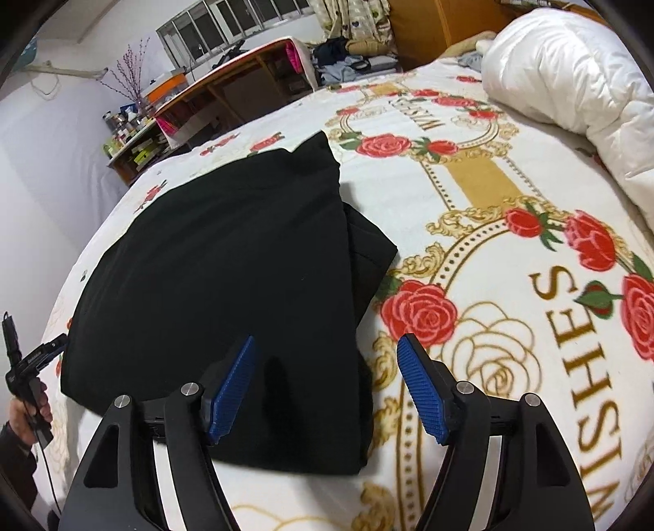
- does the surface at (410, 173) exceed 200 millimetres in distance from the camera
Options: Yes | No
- Yes
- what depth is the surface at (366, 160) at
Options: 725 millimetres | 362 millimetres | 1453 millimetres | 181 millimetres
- 362 millimetres
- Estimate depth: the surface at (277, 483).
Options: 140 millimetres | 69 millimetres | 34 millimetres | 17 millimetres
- 140 millimetres
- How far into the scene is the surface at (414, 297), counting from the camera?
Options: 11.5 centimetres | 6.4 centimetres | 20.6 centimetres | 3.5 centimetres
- 20.6 centimetres
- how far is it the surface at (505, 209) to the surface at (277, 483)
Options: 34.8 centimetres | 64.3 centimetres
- 34.8 centimetres
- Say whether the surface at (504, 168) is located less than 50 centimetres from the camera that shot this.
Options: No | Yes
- Yes
